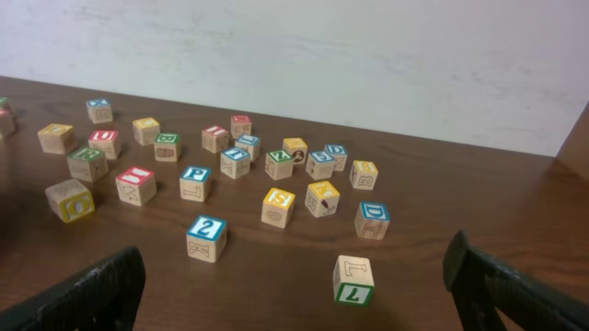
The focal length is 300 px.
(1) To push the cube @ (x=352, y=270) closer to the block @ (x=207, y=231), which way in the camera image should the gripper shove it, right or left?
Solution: Left
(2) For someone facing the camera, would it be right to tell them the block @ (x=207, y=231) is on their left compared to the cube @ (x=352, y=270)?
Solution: No
